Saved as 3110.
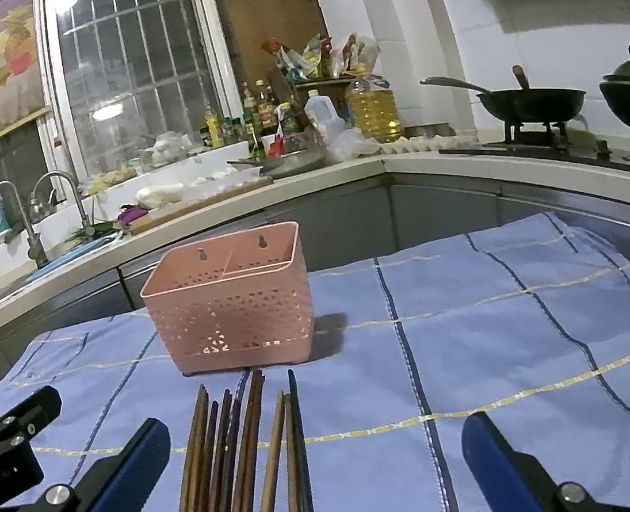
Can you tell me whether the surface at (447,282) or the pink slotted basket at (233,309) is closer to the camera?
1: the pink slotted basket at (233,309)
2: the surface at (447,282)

1: the pink slotted basket at (233,309)

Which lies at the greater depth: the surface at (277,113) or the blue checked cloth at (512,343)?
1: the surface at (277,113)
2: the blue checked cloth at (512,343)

1: the surface at (277,113)

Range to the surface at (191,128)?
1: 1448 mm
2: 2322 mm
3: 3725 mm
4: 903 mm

1: 1448 mm

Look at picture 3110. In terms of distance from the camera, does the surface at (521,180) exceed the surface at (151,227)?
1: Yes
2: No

2: No

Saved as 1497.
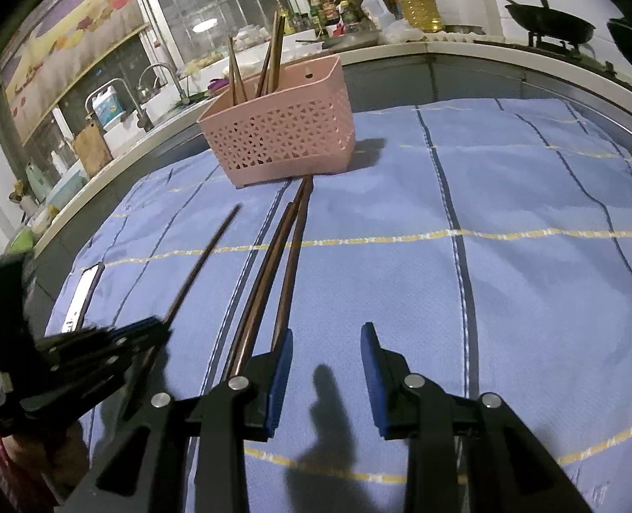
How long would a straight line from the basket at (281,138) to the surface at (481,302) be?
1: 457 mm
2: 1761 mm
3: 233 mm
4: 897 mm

3: 233 mm

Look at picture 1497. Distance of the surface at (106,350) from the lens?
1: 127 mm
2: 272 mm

1: 127 mm

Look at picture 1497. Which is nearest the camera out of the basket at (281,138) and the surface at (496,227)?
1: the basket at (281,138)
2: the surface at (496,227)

2: the surface at (496,227)

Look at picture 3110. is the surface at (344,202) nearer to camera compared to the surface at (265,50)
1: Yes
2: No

1: Yes

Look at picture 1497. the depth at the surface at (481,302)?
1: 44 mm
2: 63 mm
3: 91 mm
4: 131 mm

4: 131 mm

